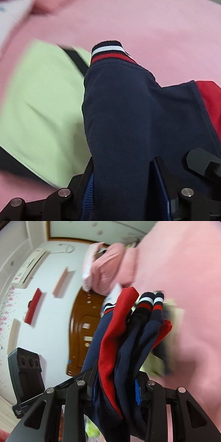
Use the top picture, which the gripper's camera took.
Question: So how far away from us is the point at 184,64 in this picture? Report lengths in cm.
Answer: It's roughly 54.1 centimeters from the lens.

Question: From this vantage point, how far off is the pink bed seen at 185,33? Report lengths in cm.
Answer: About 63.0 centimeters.

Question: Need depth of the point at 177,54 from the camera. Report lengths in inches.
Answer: I'd say 22.3 inches.

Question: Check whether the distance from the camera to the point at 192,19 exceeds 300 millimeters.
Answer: Yep

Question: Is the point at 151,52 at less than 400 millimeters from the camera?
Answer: Nope

